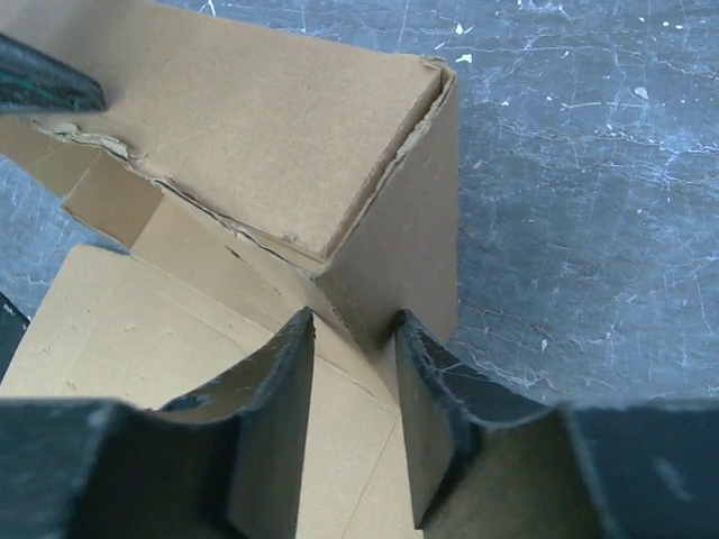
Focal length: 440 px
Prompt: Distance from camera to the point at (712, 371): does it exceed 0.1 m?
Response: Yes.

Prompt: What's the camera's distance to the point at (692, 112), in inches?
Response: 9.7 in.

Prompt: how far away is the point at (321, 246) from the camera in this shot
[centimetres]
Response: 9.4 cm.

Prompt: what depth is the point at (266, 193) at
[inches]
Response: 4.2 in.

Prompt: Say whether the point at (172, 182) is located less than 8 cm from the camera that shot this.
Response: No.

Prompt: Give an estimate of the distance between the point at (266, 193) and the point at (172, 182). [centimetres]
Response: 3.1 cm.

